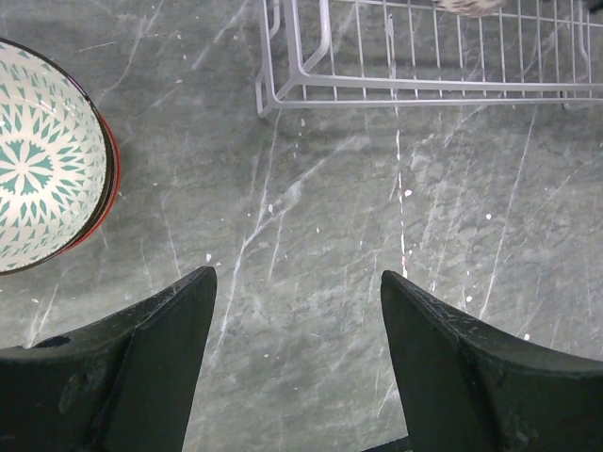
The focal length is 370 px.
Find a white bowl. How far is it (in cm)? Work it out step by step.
Location: (53, 140)
Endpoints: (54, 64), (54, 254)
Span in the image = 254 - 64 = 190 px
Real span ≈ 9.5 cm
Depth = focal length * real span / span in the image = 370 * 9.5 / 190 = 18.5 cm
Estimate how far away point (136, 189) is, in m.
0.285
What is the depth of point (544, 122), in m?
0.440
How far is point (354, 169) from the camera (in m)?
0.352
